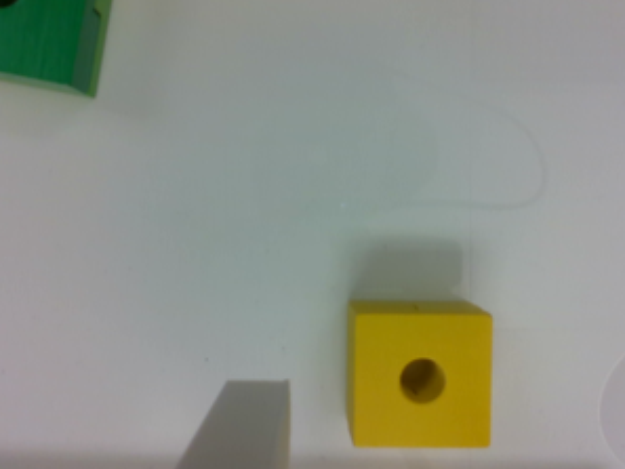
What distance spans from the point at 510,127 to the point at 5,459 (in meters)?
0.241

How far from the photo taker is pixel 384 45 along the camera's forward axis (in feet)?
0.842

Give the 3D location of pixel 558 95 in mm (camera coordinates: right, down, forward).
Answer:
(99, -56, 260)

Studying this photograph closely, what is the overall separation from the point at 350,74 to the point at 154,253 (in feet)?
0.346

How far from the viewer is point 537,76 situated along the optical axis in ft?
0.850

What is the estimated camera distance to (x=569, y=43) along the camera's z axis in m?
0.259

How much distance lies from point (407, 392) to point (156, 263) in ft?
0.359

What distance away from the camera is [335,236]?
260 millimetres

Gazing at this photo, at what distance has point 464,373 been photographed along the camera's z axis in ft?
0.772

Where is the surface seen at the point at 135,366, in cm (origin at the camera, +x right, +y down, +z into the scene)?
(-7.0, 5.3, 26.0)

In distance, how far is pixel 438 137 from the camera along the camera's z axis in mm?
259

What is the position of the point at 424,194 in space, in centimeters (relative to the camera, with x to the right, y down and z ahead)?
(4.5, -1.6, 26.0)

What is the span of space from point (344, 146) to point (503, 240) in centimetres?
7.6

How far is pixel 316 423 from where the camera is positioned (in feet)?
0.864

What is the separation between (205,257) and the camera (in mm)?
258

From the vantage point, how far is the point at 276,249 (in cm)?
25.9

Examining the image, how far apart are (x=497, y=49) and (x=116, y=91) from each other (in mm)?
151

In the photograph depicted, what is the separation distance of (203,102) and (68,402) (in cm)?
13.1
